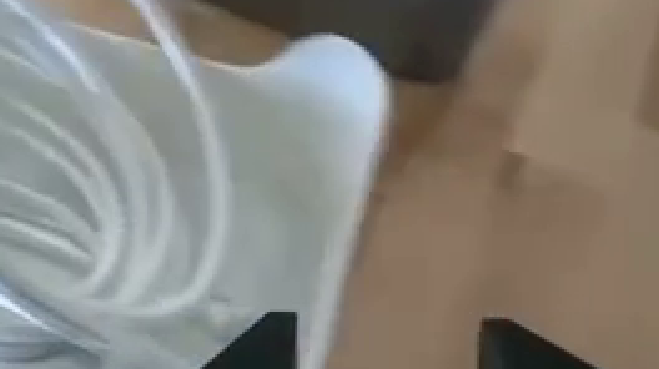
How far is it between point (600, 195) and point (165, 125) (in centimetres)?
17.5

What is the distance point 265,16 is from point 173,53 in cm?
9.9

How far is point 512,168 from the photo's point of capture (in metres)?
0.33

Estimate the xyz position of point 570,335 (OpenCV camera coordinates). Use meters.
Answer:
(0.085, 0.054, 0.287)

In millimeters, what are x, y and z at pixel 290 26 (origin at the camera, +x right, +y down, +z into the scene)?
(-17, -67, 343)

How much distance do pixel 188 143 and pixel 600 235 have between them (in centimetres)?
16.3

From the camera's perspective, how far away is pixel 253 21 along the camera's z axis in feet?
1.15

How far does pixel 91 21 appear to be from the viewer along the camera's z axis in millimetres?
344

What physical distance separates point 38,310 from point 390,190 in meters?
0.17

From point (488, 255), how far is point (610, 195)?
0.06 metres

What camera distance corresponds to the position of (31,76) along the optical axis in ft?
0.83

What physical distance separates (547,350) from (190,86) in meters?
0.18

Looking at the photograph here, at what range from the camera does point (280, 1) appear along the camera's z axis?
33.3cm

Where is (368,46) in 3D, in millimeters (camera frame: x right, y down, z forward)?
(16, -57, 337)

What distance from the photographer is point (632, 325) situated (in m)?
0.29

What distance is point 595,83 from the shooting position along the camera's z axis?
36.2 centimetres

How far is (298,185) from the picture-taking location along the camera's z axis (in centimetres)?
25.2

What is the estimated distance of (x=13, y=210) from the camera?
0.805ft
